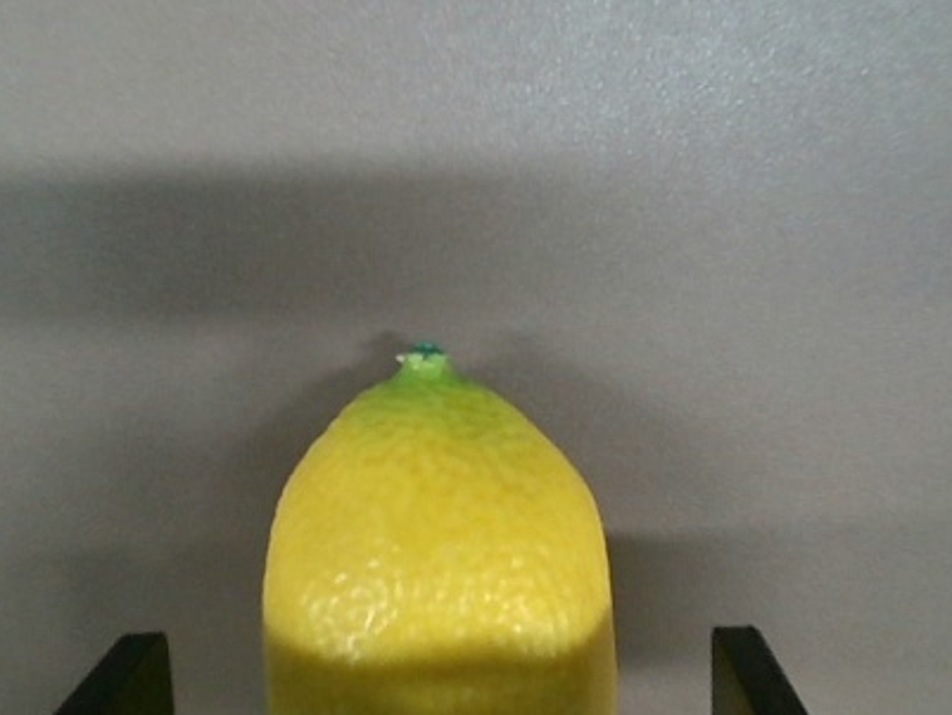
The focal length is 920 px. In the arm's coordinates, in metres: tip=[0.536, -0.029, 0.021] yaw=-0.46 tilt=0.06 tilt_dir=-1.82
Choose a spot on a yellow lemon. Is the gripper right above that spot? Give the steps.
Yellow lemon: pixel (438, 623)
Where the gripper would land: (443, 642)
Error right in the picture ~ 0.001 m
Error up in the picture ~ 0.022 m
Picture right, in the arm's axes = (cos(yaw), sin(yaw)) = (cos(-0.46), sin(-0.46)) = (0.896, -0.444)
Picture up, in the arm's axes = (-sin(yaw), cos(yaw)) = (0.444, 0.896)
Move = error right * picture right + error up * picture up = 0.001 * (0.896, -0.444) + 0.022 * (0.444, 0.896) = (0.011, 0.019) m
New position = tip + move = (0.536, -0.029) + (0.011, 0.019) = (0.547, -0.010) m
Distance to move = sqrt(0.011**2 + 0.019**2) = 0.022 m
Lined up (within 0.02 m)? 0.022 >= 0.02, so no
